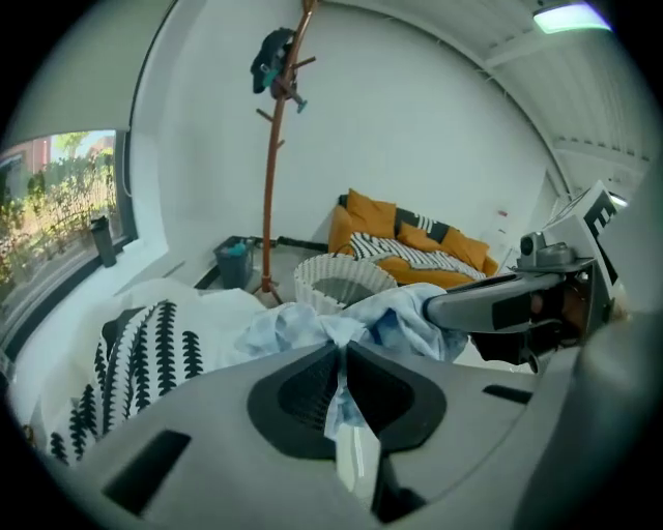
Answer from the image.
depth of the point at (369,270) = 0.79 meters
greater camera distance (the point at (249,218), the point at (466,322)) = the point at (249,218)
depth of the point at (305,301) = 0.56 meters
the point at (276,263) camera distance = 1.32 meters
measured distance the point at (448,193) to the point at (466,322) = 1.93 meters
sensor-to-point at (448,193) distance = 1.41 meters
